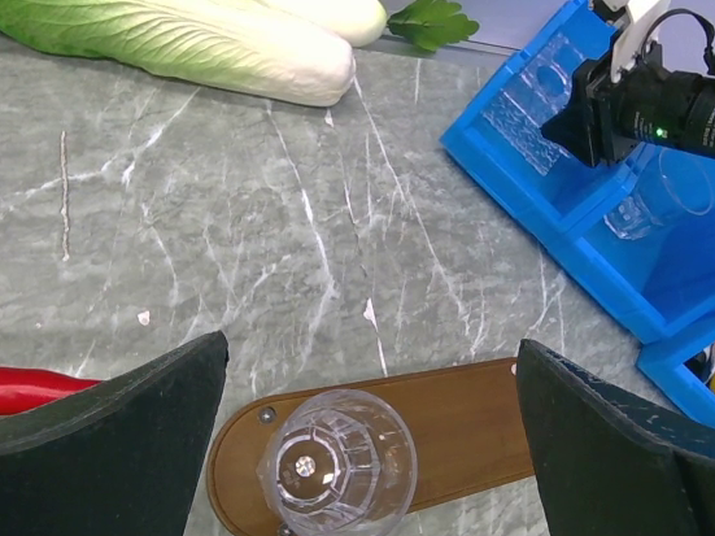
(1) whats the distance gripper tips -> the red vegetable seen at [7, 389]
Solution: Roughly 17.9 centimeters.
